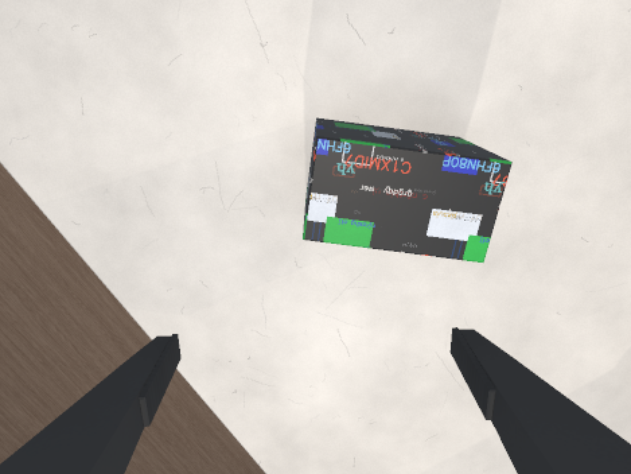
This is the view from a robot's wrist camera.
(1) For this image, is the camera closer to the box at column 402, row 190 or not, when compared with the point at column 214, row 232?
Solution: yes
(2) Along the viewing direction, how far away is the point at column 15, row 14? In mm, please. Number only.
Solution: 238
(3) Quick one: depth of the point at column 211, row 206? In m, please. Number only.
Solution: 0.274
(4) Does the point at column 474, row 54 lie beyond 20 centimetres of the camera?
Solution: yes
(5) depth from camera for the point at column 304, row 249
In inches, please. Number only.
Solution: 11.2
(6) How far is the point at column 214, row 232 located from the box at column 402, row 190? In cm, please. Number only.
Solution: 13.2
